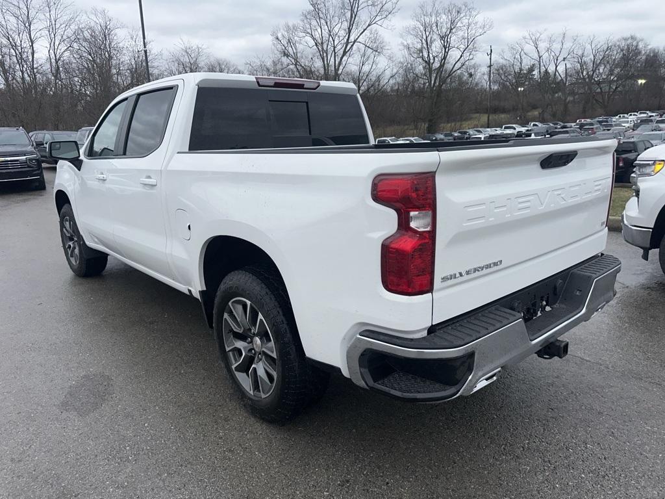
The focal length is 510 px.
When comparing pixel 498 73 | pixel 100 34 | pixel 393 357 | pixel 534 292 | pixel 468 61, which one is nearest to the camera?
pixel 393 357

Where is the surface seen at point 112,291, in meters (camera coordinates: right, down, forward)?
(-2.44, 0.47, 5.63)

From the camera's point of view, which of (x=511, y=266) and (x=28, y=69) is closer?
(x=511, y=266)

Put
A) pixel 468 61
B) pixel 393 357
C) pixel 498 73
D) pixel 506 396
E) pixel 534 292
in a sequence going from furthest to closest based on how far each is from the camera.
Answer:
pixel 498 73, pixel 468 61, pixel 506 396, pixel 534 292, pixel 393 357

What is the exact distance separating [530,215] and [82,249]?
505 centimetres

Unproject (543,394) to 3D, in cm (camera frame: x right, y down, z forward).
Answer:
(137, 94, 329)

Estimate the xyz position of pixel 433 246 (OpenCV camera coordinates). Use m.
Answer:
(0.42, -0.01, 2.10)

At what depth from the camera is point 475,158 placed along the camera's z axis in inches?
85.1

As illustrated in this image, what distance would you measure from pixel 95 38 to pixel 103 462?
42831mm

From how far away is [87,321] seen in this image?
15.6ft

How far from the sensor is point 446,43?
176 ft

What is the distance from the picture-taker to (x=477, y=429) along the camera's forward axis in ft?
9.65

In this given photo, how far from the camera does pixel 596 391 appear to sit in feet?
10.9

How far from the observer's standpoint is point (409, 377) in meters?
2.28

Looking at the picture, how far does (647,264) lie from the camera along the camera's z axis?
6.16m

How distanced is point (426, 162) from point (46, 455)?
8.38 feet

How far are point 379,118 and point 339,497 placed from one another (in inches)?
1922

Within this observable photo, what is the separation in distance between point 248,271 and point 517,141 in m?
1.61

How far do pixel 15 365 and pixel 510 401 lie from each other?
361cm

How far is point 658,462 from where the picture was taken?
2592 mm

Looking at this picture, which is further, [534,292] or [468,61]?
[468,61]

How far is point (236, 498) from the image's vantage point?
2434 mm

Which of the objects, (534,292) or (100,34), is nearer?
(534,292)
